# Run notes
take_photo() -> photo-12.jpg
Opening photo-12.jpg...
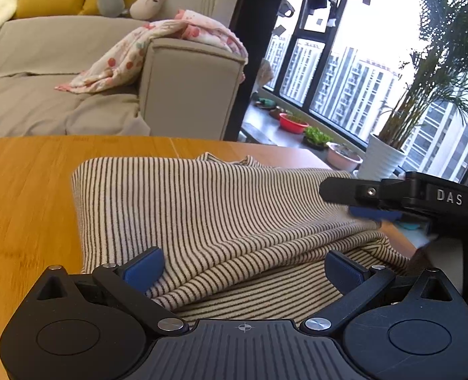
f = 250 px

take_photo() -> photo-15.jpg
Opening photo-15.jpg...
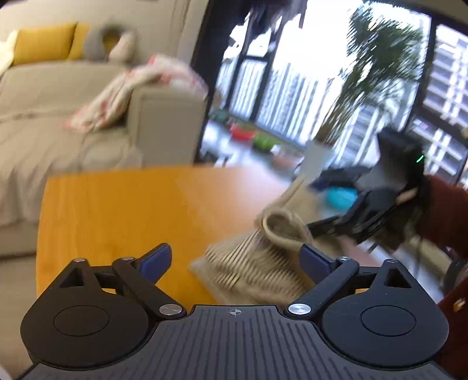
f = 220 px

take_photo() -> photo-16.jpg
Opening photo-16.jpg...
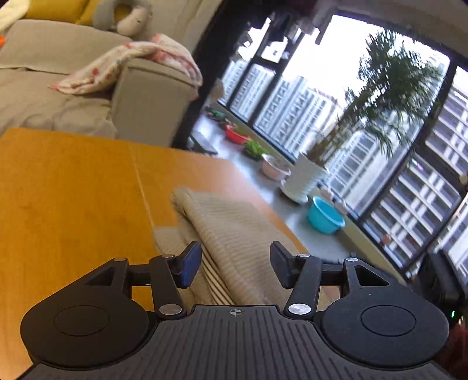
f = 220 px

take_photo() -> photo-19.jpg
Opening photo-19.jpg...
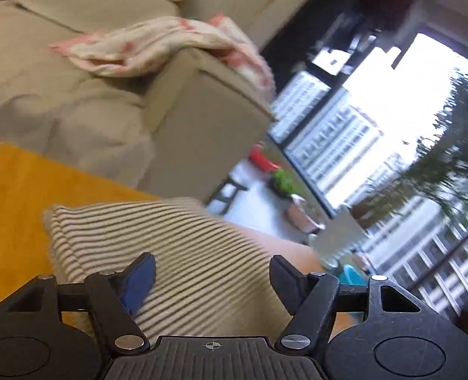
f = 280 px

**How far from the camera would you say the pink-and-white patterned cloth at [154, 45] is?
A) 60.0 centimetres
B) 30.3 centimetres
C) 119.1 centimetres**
A) 60.0 centimetres

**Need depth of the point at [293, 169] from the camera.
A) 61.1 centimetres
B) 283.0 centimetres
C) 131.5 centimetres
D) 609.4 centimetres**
B) 283.0 centimetres

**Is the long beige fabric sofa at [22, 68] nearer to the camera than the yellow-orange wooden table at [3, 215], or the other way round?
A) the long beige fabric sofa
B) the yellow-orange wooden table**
B) the yellow-orange wooden table

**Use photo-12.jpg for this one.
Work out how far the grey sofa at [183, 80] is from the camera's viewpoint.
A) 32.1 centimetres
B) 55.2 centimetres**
B) 55.2 centimetres

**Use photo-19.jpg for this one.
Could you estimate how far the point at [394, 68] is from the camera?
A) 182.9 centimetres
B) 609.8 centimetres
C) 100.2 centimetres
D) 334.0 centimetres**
A) 182.9 centimetres

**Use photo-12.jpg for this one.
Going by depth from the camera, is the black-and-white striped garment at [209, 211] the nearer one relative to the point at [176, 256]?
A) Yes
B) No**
B) No

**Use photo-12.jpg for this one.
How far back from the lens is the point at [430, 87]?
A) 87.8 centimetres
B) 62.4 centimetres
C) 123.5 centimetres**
C) 123.5 centimetres

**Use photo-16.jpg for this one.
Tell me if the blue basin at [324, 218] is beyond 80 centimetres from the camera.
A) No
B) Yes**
B) Yes

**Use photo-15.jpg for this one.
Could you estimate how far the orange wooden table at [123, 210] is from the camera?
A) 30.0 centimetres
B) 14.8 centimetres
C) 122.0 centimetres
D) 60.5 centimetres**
A) 30.0 centimetres

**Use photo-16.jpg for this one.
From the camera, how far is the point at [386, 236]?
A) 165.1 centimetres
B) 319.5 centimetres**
A) 165.1 centimetres

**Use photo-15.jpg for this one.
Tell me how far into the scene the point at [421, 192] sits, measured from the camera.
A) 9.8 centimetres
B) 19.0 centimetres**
B) 19.0 centimetres

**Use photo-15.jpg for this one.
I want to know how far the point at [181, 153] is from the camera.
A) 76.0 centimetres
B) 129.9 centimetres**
A) 76.0 centimetres

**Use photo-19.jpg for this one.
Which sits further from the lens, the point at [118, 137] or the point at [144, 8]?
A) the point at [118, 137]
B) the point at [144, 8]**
B) the point at [144, 8]

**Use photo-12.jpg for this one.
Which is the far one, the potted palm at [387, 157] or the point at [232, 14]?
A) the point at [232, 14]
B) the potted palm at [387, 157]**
B) the potted palm at [387, 157]

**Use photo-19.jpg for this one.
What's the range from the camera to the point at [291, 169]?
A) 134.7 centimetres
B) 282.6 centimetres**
B) 282.6 centimetres

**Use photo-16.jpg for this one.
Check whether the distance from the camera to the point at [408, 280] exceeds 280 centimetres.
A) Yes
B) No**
B) No

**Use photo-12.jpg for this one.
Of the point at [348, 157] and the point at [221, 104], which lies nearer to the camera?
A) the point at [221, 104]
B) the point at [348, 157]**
A) the point at [221, 104]

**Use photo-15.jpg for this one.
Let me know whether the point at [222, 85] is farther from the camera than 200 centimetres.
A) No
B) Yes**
B) Yes

